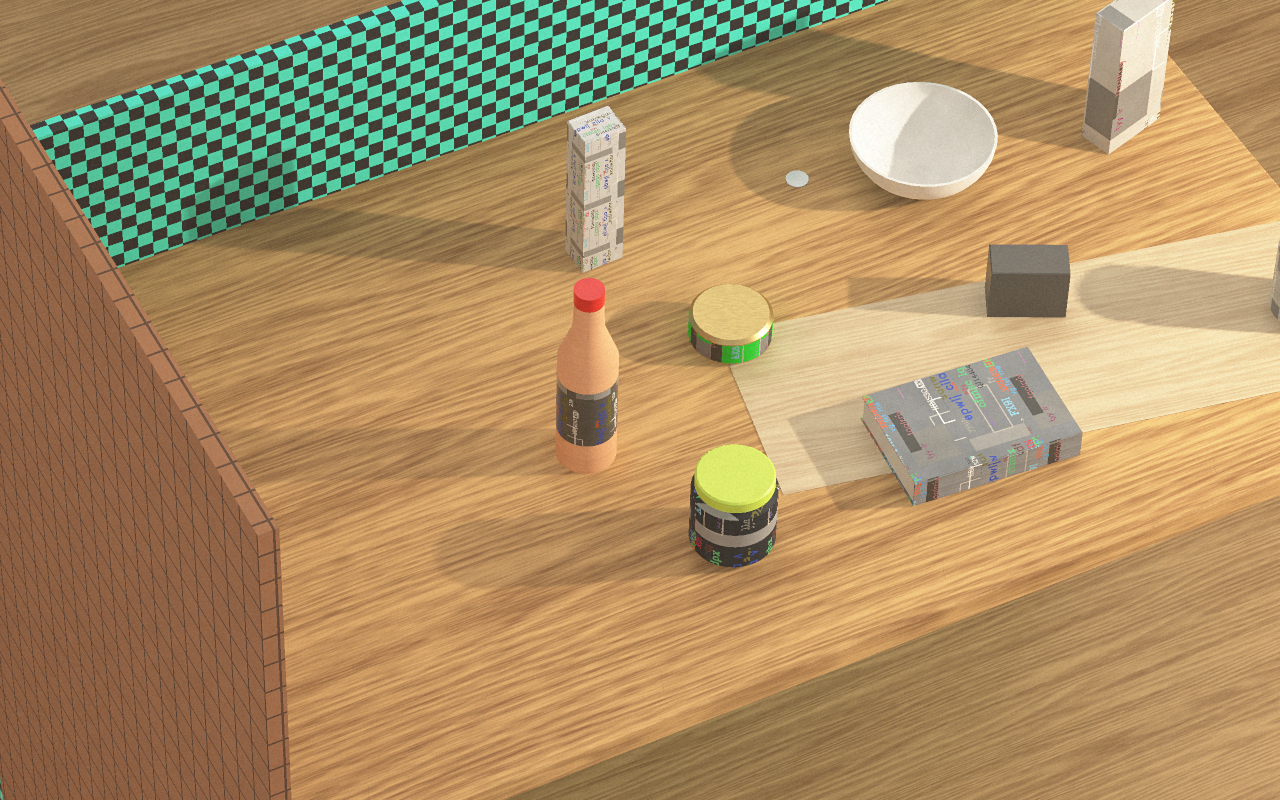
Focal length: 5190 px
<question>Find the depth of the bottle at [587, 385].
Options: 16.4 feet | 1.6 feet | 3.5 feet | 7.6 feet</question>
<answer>16.4 feet</answer>
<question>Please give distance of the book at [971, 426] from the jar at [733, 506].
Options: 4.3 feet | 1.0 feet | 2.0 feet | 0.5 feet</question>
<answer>1.0 feet</answer>
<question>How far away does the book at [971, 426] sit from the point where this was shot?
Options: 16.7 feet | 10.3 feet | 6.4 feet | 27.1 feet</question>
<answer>16.7 feet</answer>
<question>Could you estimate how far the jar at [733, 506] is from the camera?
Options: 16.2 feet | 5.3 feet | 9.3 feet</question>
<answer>16.2 feet</answer>
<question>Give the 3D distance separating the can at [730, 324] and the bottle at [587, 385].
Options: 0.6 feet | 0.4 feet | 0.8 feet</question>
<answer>0.8 feet</answer>
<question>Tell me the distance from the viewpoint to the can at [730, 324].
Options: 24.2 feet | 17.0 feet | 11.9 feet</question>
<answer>17.0 feet</answer>
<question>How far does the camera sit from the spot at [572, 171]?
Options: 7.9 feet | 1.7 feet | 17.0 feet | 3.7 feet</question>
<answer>17.0 feet</answer>
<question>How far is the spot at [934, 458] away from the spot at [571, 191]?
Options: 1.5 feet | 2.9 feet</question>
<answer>1.5 feet</answer>
